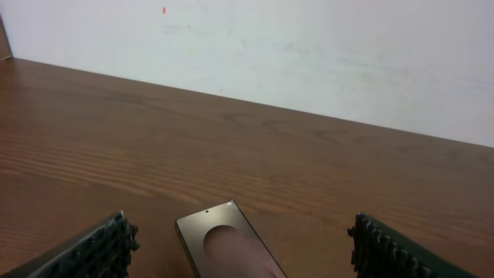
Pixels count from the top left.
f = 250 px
> How far apart sideways are the gripper tips and the phone, and in what direction, in inches? Roughly is fine.
1 inch left
> What's the range from the camera to the phone, in inches? Roughly is fine.
10 inches
